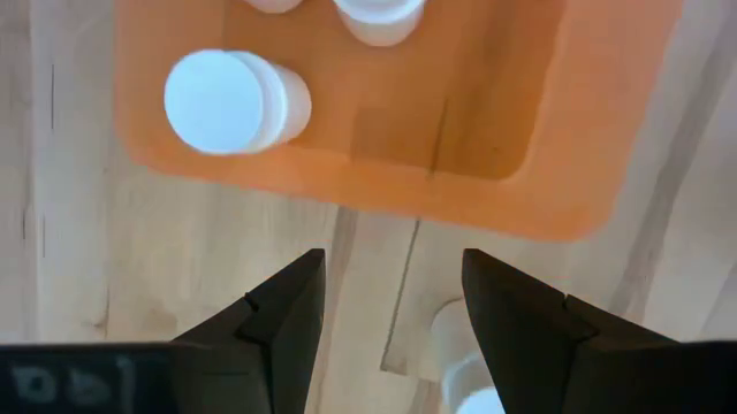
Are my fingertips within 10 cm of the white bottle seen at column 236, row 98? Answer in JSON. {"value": true}
